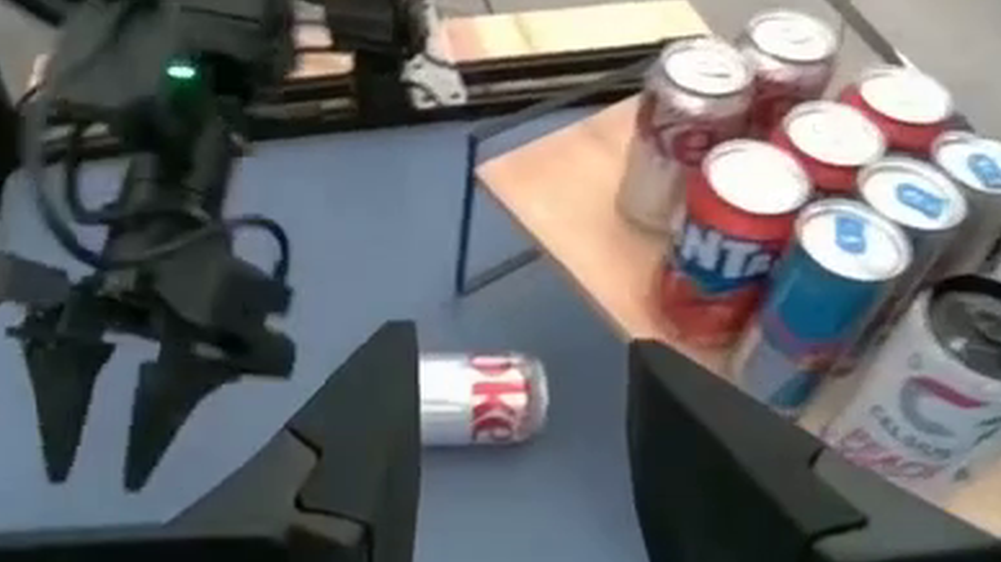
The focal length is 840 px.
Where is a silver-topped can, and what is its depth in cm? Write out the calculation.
Location: (790, 45)
Endpoints: (754, 76), (835, 64)
Size in pixels = sqrt((835 - 754)^2 + (76 - 64)^2) = 82 px
Physical size ≈ 5.3 cm
Depth = focal length * physical size / size in pixels = 840 * 5.3 / 82 = 54.3 cm
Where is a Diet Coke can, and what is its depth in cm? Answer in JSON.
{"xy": [697, 83], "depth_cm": 49.7}
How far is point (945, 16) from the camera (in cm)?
249.4
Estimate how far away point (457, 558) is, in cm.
56.8
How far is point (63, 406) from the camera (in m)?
0.42
